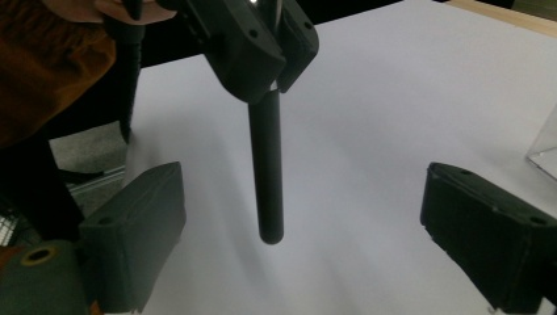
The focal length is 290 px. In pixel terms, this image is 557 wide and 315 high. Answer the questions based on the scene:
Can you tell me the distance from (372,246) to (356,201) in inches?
1.44

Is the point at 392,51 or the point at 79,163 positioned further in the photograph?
the point at 79,163

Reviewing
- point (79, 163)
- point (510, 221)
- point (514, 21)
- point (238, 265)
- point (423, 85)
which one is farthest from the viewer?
point (79, 163)

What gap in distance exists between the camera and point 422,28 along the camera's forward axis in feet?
1.329

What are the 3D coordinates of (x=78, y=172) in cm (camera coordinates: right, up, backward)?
(-91.6, -7.3, -129.8)

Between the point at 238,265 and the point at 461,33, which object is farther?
the point at 461,33

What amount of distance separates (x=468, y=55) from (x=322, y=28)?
0.219 m

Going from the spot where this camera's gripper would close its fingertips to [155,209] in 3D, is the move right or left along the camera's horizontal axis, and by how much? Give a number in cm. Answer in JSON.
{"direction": "left", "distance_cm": 4.1}

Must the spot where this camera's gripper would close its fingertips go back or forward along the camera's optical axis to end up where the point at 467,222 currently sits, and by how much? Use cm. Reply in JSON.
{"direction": "back", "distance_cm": 3.8}

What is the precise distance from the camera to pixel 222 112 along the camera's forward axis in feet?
1.063

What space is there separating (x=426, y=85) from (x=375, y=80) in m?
0.053

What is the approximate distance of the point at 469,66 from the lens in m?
0.316

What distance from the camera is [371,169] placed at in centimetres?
22.9

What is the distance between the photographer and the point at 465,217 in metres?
0.075

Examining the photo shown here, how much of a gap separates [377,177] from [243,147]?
125mm

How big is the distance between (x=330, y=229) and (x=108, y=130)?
5.688ft

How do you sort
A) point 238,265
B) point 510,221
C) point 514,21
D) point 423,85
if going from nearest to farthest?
point 510,221 < point 238,265 < point 423,85 < point 514,21

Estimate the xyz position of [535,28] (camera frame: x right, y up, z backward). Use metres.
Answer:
(0.362, 0.181, -0.400)

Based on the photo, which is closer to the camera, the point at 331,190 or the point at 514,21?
the point at 331,190

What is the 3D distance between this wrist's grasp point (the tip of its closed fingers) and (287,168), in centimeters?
13.3

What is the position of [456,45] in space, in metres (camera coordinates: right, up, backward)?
(0.223, 0.140, -0.355)

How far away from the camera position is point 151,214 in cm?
7.2

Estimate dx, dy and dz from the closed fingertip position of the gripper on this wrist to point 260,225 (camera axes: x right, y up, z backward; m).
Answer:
(-0.016, -0.024, -0.014)

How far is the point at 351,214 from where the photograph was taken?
0.202m

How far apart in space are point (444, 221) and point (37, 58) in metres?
0.253

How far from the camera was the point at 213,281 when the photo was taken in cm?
18.2

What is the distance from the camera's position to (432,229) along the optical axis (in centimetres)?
8.8
